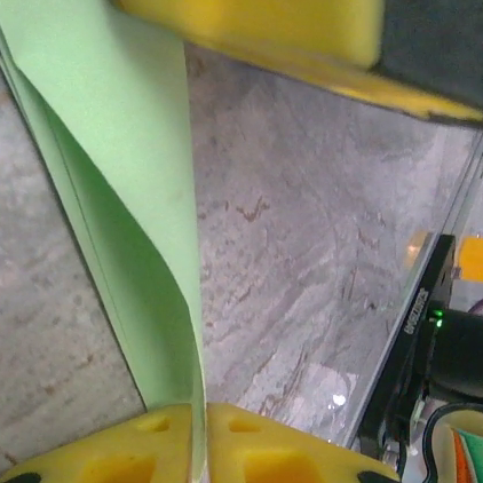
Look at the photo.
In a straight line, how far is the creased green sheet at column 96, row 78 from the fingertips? 6.9 cm, roughly.
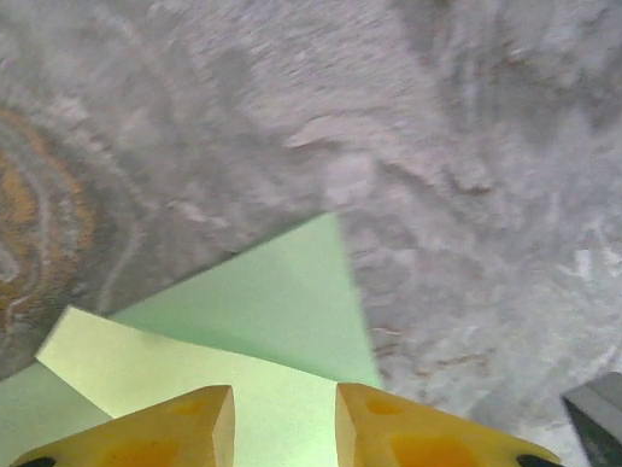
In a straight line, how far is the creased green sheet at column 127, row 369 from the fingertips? 3.5 cm, roughly.
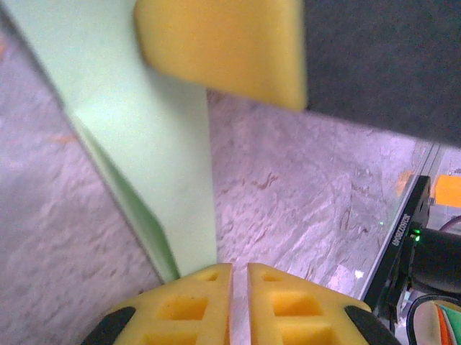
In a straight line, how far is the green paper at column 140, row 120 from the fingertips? 5.9 cm, roughly.
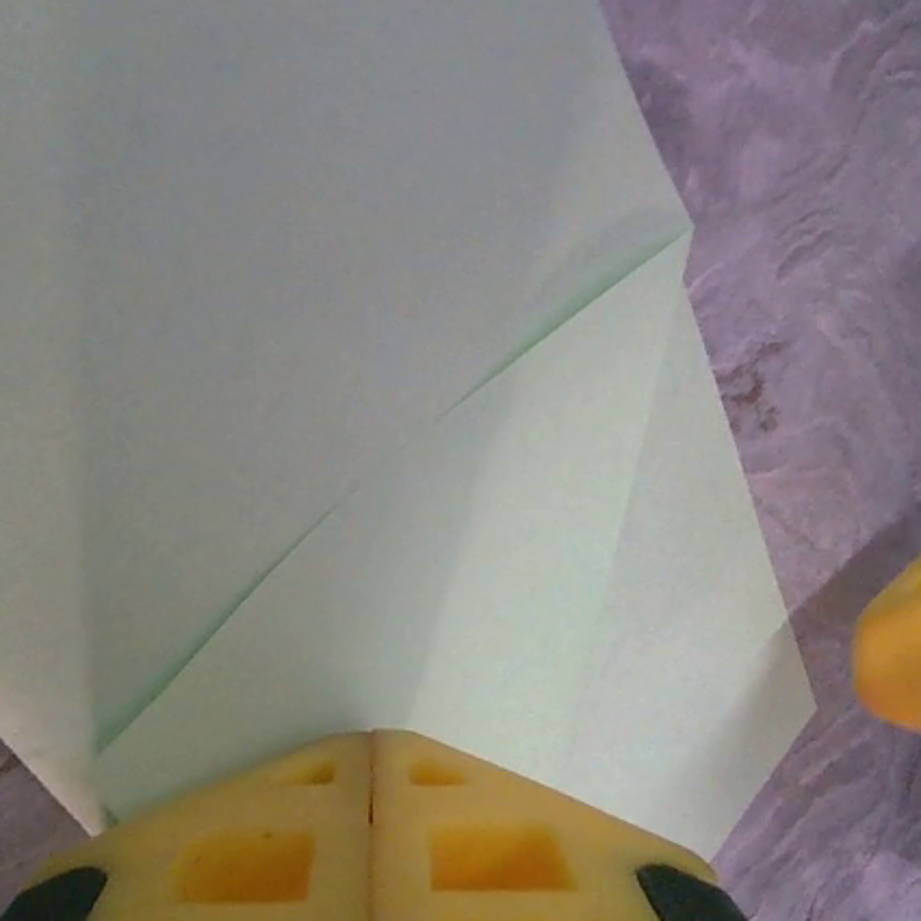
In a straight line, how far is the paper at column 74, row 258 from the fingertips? 6.1 cm, roughly.
